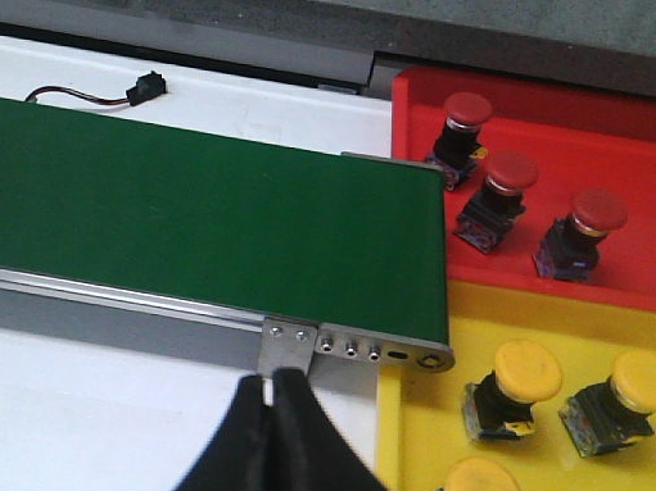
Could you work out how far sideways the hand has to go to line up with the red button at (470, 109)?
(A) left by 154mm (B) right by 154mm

B

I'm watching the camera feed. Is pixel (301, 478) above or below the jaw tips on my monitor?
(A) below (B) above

A

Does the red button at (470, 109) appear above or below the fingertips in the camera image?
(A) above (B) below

A

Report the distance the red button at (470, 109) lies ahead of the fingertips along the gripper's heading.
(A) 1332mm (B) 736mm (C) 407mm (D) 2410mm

C

